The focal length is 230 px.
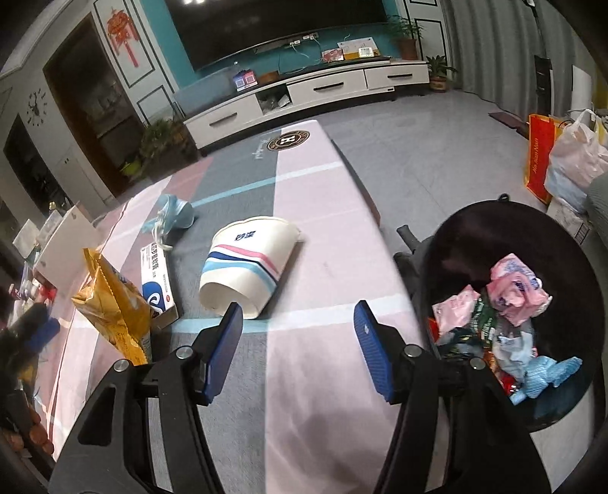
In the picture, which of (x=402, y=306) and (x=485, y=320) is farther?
(x=485, y=320)

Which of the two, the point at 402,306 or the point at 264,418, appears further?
the point at 402,306

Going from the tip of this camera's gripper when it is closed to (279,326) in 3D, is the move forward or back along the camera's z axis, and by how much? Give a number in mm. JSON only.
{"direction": "forward", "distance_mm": 49}

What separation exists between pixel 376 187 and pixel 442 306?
726 mm

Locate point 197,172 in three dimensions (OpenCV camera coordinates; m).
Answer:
(-0.217, -0.157, 0.440)

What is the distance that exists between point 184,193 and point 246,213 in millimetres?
194

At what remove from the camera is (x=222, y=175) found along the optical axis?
387mm

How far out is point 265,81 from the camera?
1.420 meters

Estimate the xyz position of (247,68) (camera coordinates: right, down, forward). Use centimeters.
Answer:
(-44.1, -146.3, 146.8)

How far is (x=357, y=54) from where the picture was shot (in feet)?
4.609

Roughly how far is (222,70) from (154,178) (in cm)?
100.5

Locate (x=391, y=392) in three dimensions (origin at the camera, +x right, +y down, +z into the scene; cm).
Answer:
(3.0, 4.8, 6.2)

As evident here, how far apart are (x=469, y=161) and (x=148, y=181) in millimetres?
2670

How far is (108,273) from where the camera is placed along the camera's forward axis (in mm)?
144

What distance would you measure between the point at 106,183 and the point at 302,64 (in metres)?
2.524

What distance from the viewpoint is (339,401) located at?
129mm

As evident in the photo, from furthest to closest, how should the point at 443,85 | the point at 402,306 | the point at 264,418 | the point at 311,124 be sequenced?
1. the point at 443,85
2. the point at 311,124
3. the point at 402,306
4. the point at 264,418

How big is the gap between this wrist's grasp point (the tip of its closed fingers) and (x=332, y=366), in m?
0.053

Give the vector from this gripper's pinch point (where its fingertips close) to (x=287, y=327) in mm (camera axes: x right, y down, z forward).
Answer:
(-12, 26, 46)

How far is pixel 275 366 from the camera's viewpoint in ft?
0.515

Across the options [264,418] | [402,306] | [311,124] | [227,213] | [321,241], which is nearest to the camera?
[264,418]

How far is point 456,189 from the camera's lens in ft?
2.522

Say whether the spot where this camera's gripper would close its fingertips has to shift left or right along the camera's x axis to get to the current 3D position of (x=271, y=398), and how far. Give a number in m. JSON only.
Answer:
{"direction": "left", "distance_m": 0.022}

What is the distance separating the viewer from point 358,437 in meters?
0.108

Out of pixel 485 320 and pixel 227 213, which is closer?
pixel 485 320

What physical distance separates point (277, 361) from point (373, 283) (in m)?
0.096

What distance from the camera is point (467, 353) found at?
0.164m
